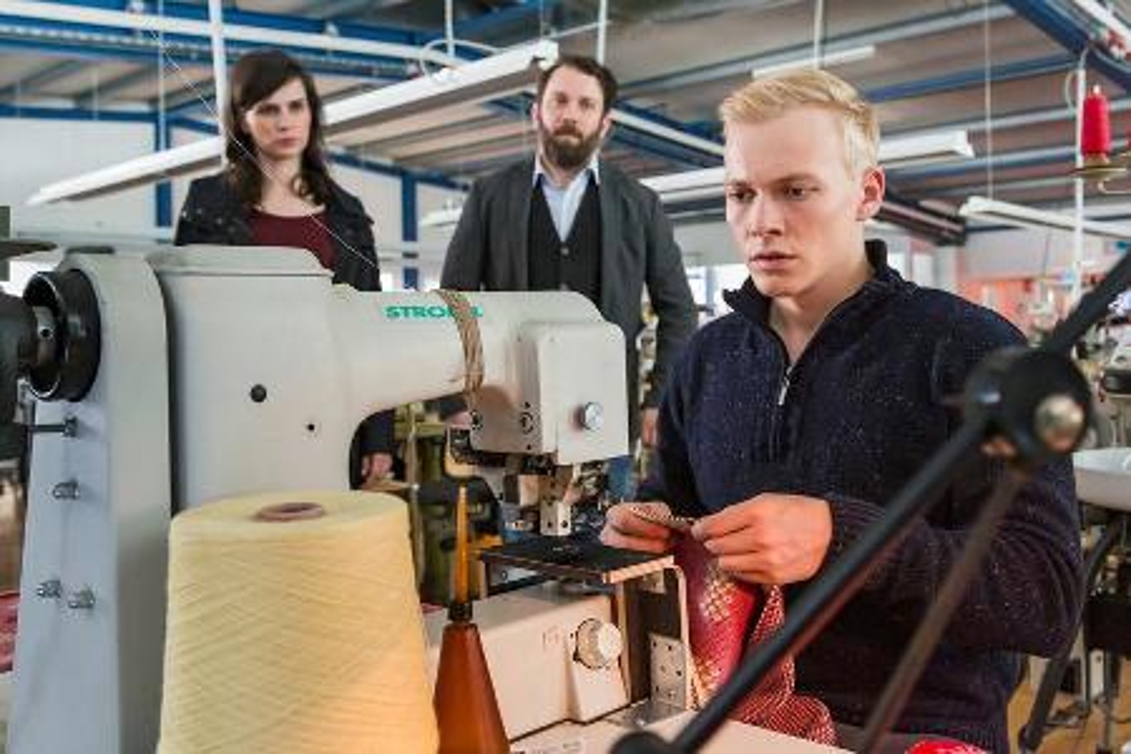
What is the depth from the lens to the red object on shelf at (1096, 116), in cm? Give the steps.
Edge pixels: (1096, 85), (1096, 156)
Real size parallel to the image plane ≈ 16.9 cm
Apparent size = 156 − 85 = 71 px
Focal length ≈ 1090 px
Distance = focal length × real size ÷ apparent size = 1090 × 16.9 ÷ 71 = 259.5 cm
